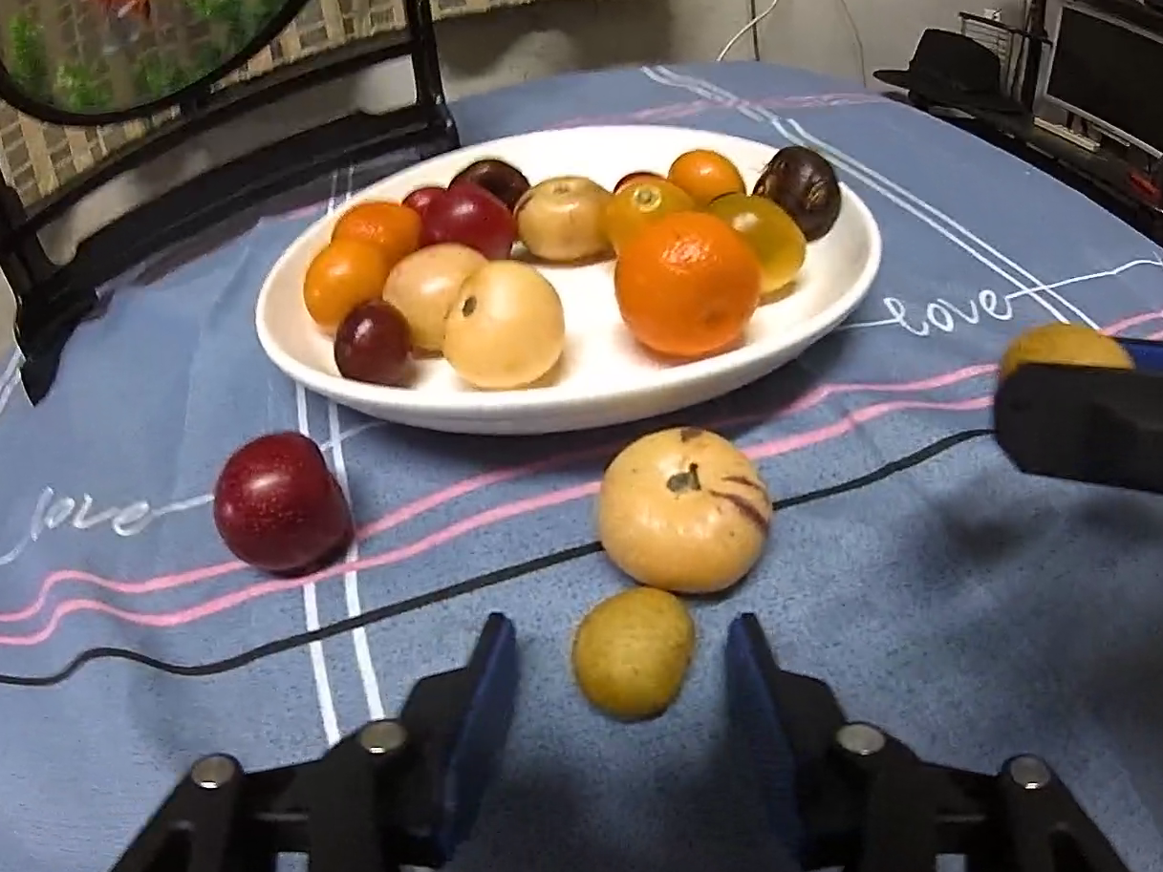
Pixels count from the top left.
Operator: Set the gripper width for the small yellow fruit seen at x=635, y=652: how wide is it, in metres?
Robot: 0.025 metres
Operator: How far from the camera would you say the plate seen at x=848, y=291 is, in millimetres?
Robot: 164 millimetres
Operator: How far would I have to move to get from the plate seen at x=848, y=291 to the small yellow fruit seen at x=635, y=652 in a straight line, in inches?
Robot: 4.9 inches
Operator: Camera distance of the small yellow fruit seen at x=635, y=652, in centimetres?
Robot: 11.3 centimetres
